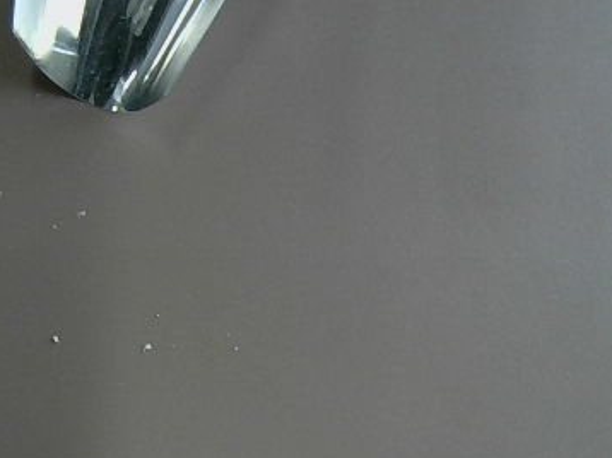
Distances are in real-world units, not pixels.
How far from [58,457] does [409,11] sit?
9.73 inches

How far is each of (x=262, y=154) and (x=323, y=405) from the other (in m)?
0.113

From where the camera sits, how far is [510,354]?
0.349 m

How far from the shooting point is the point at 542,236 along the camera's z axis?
35.3 cm

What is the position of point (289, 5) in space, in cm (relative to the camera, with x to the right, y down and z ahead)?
(-0.7, -9.7, 35.2)

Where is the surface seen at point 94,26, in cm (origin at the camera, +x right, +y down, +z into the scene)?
(-8.6, -8.2, 32.9)

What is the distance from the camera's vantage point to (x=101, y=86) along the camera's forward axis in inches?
13.15

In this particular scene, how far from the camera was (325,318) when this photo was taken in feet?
1.132

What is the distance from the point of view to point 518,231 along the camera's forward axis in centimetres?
35.2

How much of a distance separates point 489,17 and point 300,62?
86 mm

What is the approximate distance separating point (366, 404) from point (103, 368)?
11.6 cm

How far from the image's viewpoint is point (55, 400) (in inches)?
13.24

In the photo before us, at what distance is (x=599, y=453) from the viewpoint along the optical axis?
34.9 cm

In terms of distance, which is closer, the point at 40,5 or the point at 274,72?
the point at 40,5

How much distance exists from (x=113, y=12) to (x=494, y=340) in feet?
0.701

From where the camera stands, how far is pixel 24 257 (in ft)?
1.113

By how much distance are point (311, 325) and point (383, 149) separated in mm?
84

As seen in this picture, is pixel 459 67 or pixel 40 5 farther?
pixel 459 67

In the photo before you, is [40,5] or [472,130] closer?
[40,5]

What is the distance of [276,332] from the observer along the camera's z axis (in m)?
0.343

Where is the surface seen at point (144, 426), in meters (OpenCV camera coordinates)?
(-0.070, 0.086, 0.338)
